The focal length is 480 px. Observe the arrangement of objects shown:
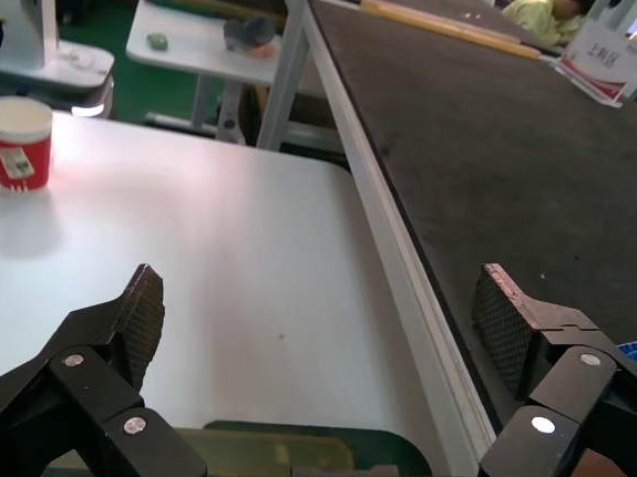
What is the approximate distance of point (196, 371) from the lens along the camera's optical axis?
1.658 ft

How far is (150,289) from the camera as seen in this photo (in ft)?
0.436

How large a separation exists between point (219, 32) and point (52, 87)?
3.076 feet

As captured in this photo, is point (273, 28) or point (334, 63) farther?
point (273, 28)

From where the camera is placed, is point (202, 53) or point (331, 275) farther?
point (202, 53)

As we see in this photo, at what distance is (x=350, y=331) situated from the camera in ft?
2.024

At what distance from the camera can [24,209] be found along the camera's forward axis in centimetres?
61.1

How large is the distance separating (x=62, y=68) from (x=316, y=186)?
169.5 cm

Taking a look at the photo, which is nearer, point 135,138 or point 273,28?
point 135,138

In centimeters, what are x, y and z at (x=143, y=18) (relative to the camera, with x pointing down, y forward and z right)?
(-64.9, 139.8, -51.7)

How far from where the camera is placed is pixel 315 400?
519mm

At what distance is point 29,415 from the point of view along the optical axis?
87 millimetres

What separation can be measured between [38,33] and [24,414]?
7.247 ft

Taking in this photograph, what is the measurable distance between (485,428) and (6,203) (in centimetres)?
62.7

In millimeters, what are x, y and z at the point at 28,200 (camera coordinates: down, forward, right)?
(-51, 627, -394)

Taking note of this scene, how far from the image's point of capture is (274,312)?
605 millimetres

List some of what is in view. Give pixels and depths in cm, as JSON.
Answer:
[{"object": "red paper cup", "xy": [20, 140], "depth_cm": 57.2}]

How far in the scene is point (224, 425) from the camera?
47.3 cm
